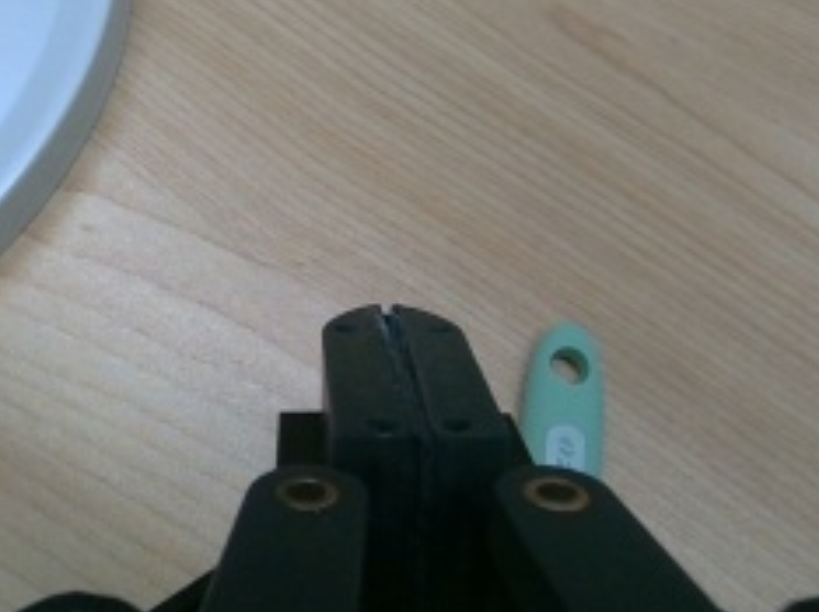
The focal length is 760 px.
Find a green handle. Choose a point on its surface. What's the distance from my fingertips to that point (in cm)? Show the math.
Where the fingertips would meet: pixel (380, 379), depth ≈ 11.2 cm
Green handle: pixel (565, 403), depth ≈ 14.2 cm
Ahead = object depth - fingertip depth = 14.2 - 11.2 = 3.0 cm
Right of the fingertips ≈ 3.7 cm
Down from the fingertips ≈ 0.7 cm
Distance = √(ahead² + right² + down²) = √(3.0² + 3.7² + 0.7²) = 4.8 cm
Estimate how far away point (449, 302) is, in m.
0.153
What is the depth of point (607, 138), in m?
0.165
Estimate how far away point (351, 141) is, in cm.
16.5
